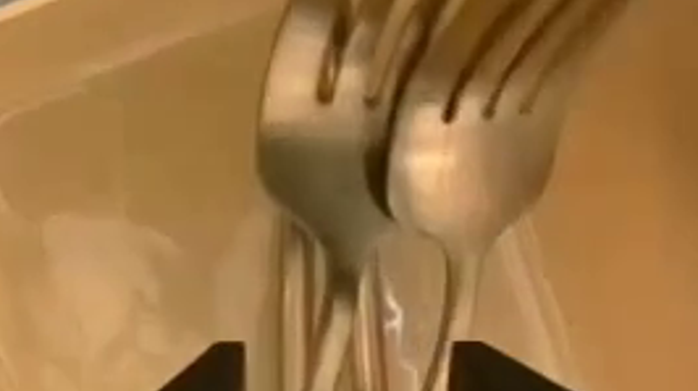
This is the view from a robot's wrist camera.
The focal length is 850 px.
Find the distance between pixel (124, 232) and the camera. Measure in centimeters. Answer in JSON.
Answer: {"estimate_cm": 16.1}
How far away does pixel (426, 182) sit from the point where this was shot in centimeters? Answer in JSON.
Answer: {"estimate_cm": 11.8}
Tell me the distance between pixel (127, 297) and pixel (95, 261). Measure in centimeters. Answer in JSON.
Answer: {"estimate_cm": 1.0}
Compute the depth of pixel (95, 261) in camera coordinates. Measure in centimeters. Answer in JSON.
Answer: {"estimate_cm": 16.1}
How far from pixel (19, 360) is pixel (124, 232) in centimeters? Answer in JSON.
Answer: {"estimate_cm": 3.5}
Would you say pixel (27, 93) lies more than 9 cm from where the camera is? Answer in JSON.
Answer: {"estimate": true}
